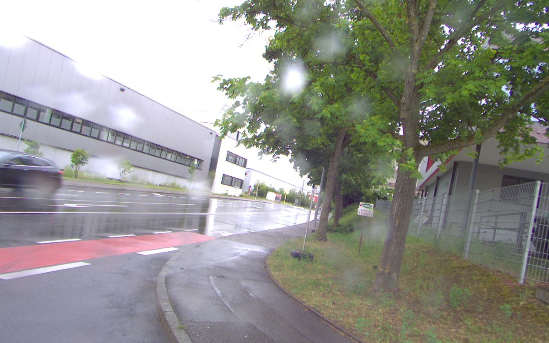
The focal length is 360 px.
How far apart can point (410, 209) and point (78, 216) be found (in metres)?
10.2

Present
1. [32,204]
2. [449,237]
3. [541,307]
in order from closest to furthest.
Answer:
[541,307] < [449,237] < [32,204]

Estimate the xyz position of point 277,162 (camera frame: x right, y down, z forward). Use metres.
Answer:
(0.06, -0.16, 7.00)

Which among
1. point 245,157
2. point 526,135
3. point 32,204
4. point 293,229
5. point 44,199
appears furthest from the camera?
point 245,157

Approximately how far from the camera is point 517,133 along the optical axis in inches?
310

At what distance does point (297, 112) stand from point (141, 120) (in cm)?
3741

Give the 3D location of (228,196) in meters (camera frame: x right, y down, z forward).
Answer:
(-6.47, 3.51, 51.18)

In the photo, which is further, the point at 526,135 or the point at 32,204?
the point at 32,204

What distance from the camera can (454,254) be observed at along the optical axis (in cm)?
825

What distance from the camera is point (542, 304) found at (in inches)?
175

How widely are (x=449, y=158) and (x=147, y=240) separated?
795 cm

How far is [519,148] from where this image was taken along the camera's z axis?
696 centimetres

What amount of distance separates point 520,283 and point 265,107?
475 centimetres

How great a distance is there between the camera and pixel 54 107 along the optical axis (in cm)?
3080

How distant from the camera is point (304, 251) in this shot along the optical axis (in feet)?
35.8

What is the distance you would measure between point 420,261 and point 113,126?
114 ft

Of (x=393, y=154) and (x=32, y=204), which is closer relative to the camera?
(x=393, y=154)

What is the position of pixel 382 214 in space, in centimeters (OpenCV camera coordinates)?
(728, 280, 2383)

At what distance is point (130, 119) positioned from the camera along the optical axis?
1516 inches

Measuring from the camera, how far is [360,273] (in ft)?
27.1

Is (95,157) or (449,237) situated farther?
(95,157)

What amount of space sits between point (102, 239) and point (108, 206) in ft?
26.3

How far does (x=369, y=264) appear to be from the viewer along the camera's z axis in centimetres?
985
